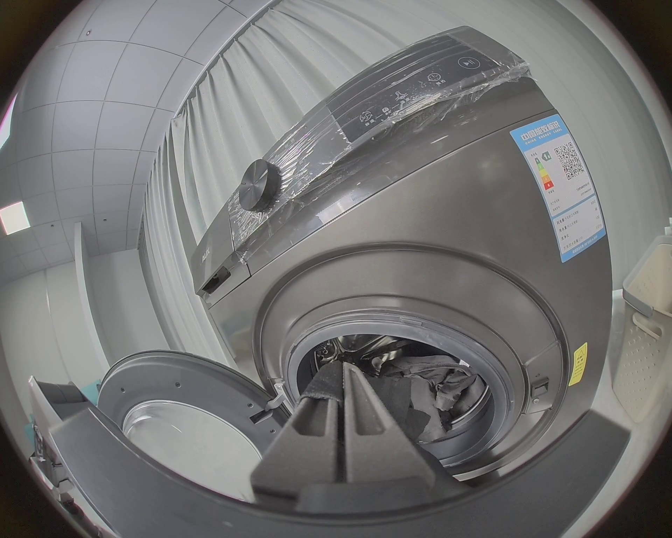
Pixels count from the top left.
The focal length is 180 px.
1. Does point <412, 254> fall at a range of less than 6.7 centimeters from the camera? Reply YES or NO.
NO
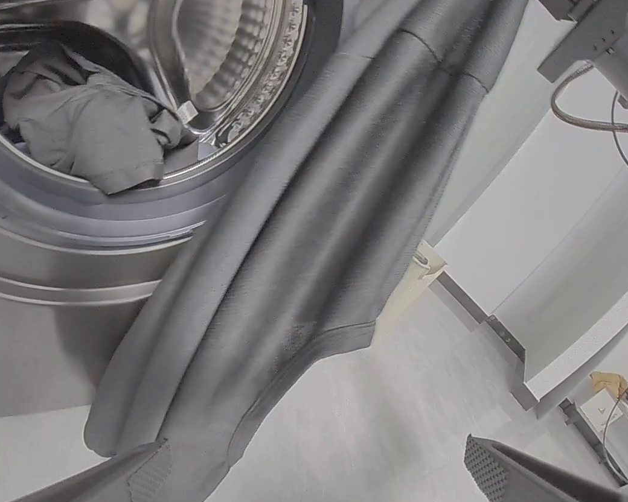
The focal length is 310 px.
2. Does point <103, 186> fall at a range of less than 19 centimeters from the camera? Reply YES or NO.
NO
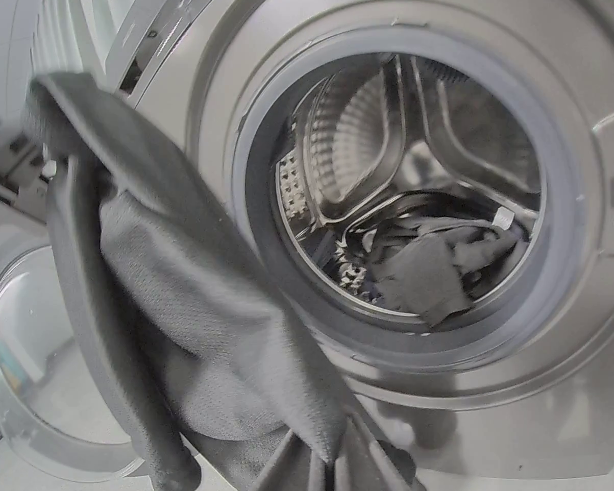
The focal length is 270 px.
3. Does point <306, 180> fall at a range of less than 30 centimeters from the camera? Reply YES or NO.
NO
